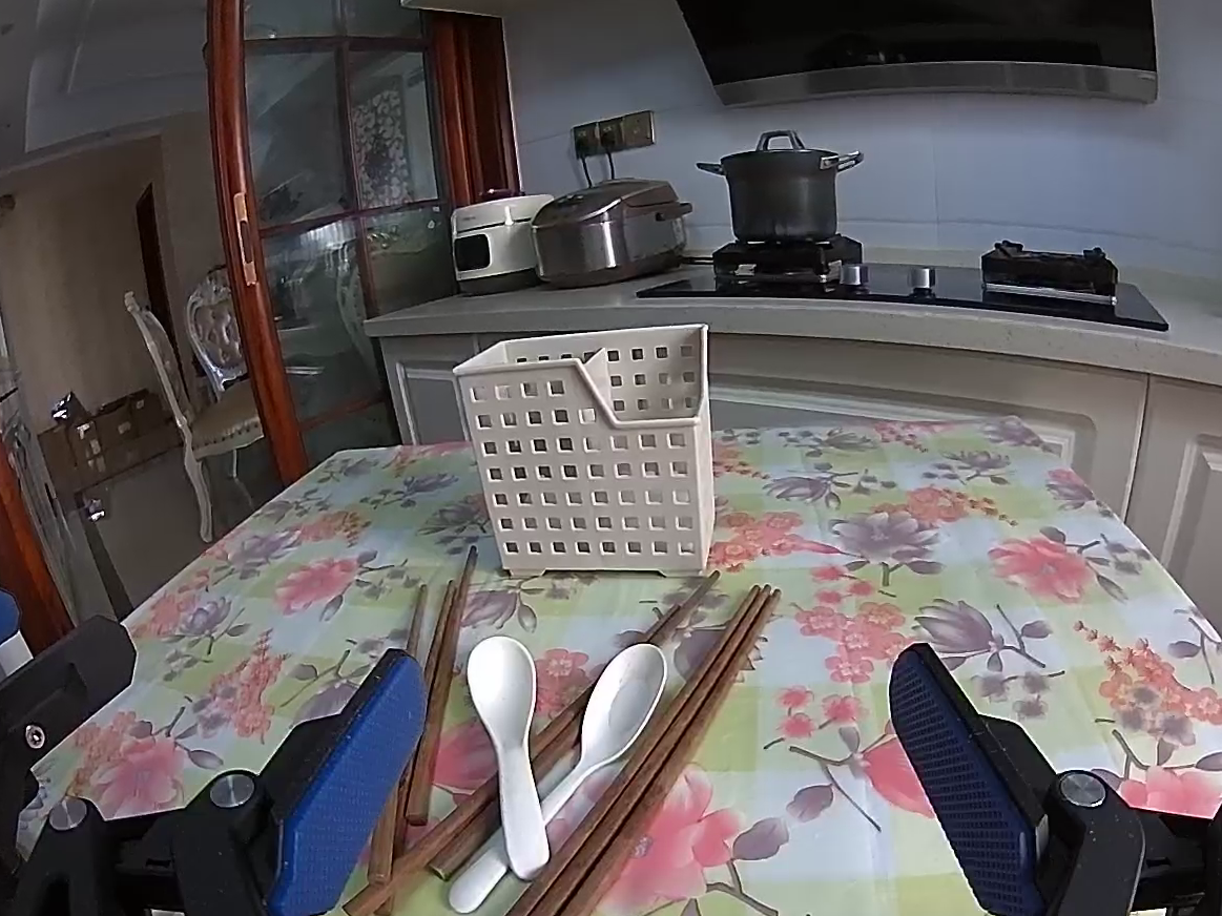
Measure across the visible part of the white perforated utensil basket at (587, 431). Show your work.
Physical size ≈ 16.4 cm
Opposite edges: (579, 333), (590, 569)
Size in pixels = √((590 - 579)² + (569 - 333)²) = 236 px
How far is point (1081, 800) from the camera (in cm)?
6.5
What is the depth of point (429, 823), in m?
0.25
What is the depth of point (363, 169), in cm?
147.0
